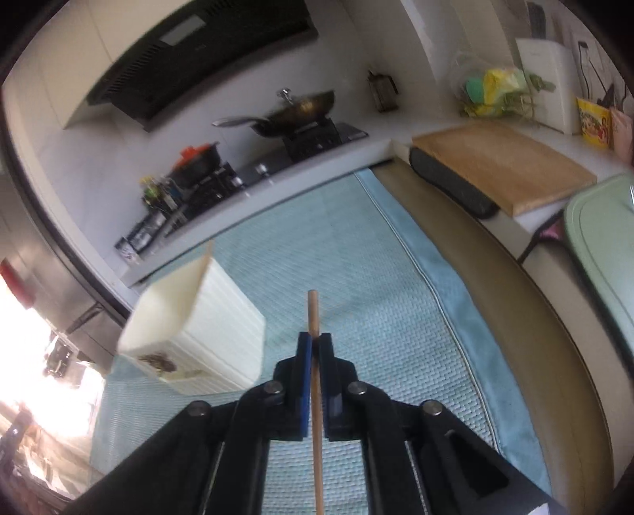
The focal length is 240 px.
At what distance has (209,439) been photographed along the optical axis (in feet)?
0.190

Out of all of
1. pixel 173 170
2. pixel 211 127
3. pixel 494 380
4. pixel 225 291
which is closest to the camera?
pixel 494 380

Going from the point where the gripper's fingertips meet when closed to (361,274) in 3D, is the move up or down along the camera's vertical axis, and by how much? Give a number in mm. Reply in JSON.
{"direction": "up", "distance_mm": 37}

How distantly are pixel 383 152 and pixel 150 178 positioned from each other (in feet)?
3.648

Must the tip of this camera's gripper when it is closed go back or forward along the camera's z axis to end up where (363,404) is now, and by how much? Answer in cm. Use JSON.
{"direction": "back", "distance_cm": 6.0}

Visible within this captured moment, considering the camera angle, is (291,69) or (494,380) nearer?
(494,380)

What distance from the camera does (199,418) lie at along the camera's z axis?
6.1 centimetres

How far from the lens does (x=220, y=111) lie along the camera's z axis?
889 millimetres

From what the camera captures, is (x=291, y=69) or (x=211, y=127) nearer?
(x=291, y=69)

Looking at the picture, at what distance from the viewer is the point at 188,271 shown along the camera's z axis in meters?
0.301

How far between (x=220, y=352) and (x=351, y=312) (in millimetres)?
162

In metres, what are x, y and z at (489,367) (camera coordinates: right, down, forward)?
(0.168, 0.089, 0.175)

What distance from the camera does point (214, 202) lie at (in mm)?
748

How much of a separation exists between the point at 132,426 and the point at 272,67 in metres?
1.303

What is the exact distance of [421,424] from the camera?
0.060m

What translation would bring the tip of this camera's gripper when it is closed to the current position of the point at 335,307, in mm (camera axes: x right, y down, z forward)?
(28, 6, 183)

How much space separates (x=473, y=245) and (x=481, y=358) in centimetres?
16.6

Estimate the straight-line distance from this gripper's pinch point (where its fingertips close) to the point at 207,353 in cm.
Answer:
14.8

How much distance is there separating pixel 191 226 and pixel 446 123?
80.4 cm

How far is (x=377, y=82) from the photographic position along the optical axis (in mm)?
744

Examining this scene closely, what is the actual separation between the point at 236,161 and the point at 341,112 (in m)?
0.558

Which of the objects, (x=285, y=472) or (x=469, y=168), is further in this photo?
(x=469, y=168)

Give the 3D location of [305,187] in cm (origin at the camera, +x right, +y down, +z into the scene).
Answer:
(-1.9, -22.2, 59.6)

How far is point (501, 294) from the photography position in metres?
0.216

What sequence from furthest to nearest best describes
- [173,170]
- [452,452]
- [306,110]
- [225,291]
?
[173,170] → [306,110] → [225,291] → [452,452]

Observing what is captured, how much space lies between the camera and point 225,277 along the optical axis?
28.2 centimetres

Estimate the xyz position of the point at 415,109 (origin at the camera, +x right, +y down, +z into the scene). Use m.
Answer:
(0.375, -0.607, 0.687)
